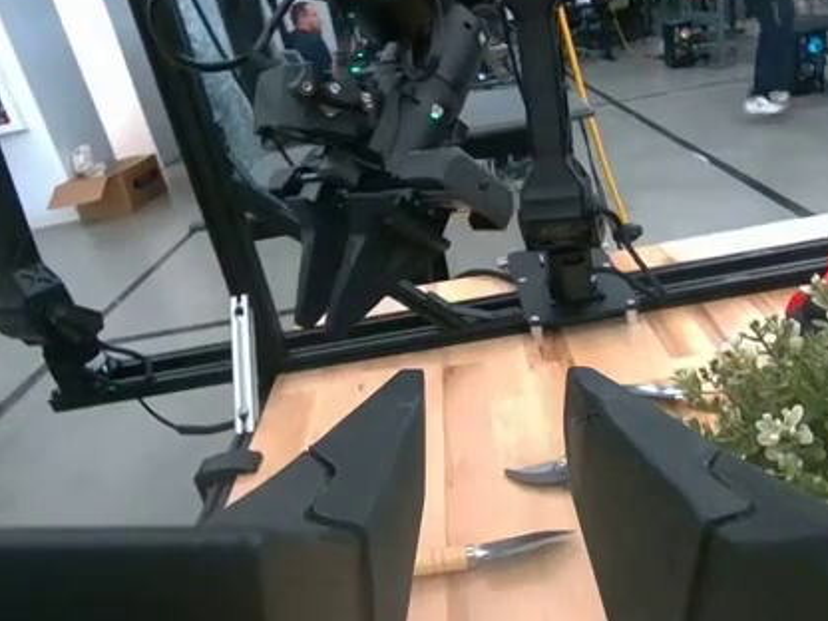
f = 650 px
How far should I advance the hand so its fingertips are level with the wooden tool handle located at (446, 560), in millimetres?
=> 268 millimetres
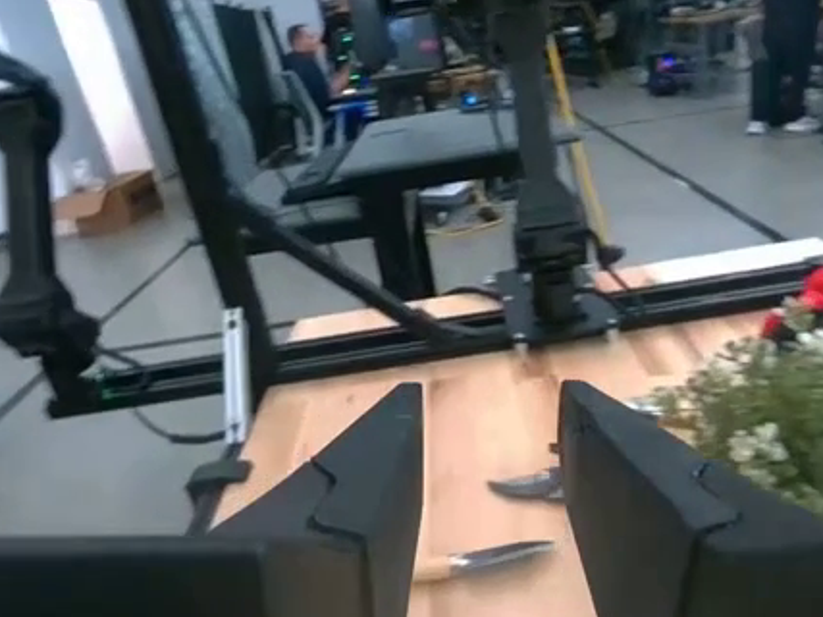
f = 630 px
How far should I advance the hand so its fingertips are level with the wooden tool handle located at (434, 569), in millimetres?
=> 263 millimetres
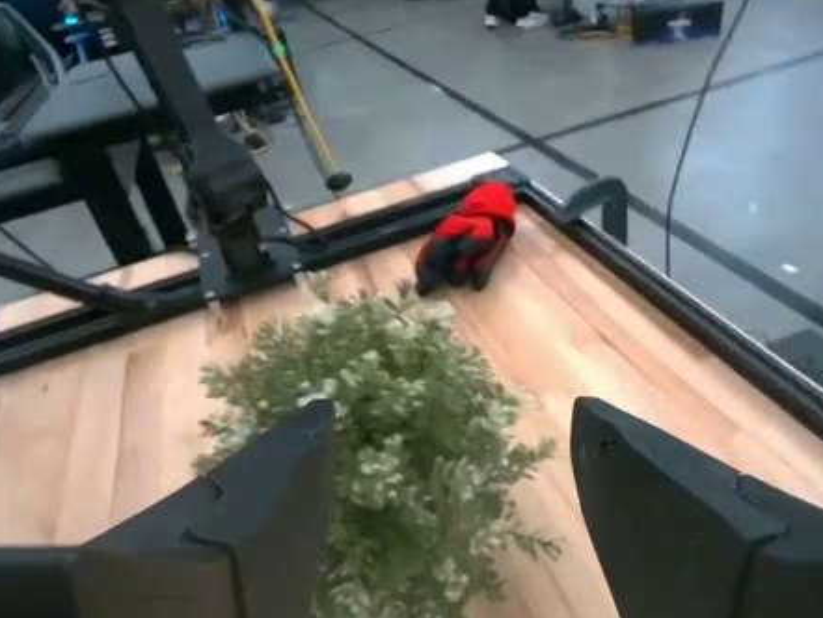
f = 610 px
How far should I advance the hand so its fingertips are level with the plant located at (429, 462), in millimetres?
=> 135 millimetres
